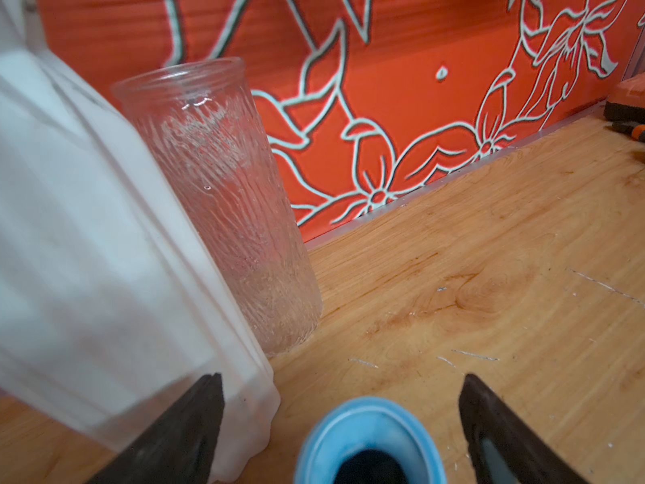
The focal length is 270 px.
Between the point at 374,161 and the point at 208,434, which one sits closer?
the point at 208,434

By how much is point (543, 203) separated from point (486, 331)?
0.207 m

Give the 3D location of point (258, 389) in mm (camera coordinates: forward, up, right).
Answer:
(174, -85, -39)

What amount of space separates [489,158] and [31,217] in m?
0.544

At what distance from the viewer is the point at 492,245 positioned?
283 mm

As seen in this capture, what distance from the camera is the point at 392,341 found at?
0.228 meters

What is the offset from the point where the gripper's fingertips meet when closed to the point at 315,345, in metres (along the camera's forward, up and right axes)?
(0.143, -0.036, -0.012)

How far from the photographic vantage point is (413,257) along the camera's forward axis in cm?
29.3

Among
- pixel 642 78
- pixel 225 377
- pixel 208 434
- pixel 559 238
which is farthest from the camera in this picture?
pixel 642 78

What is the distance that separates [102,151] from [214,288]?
6.7 cm

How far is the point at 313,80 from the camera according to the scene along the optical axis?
0.921 ft

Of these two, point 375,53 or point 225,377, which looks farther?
point 375,53

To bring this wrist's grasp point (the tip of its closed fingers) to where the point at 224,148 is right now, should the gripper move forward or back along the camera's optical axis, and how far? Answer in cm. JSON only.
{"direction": "forward", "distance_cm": 5.0}

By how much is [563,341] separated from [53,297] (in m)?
0.298

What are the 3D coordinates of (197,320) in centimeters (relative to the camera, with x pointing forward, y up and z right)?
(12.4, -3.2, -5.4)

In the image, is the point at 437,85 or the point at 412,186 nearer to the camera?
the point at 437,85

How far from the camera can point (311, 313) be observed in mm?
242

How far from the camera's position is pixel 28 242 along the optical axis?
80 millimetres

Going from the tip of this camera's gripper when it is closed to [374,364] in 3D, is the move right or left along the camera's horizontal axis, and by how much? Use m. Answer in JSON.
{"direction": "right", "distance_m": 0.036}

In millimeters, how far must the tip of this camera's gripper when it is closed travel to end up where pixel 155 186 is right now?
94

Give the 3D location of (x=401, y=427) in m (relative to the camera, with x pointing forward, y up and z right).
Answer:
(0.079, -0.051, 0.023)

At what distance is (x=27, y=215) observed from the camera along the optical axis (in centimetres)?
7.8

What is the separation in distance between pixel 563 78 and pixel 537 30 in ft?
0.455

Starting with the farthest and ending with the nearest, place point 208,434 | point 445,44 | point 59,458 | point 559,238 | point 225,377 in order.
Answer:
point 445,44 > point 559,238 > point 59,458 > point 225,377 > point 208,434

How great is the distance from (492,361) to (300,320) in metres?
0.153

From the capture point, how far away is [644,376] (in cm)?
17.3

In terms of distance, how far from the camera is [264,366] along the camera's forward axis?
0.605 feet
